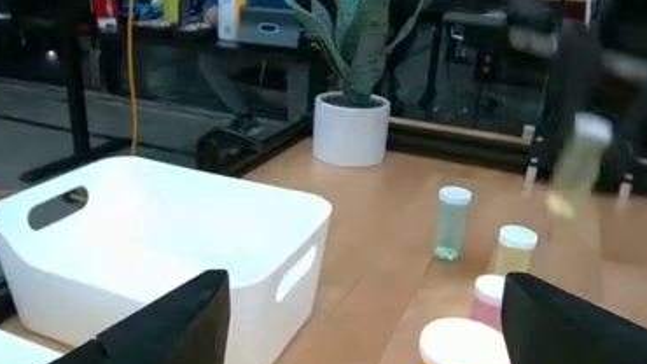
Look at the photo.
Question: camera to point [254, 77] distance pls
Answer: 285.8 cm

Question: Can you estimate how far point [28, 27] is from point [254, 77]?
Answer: 104.8 cm

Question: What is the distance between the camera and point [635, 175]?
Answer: 67.5 cm

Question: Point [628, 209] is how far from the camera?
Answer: 62.6 cm

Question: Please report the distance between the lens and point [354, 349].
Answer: 36.6 cm

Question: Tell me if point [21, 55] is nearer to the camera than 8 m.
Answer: yes

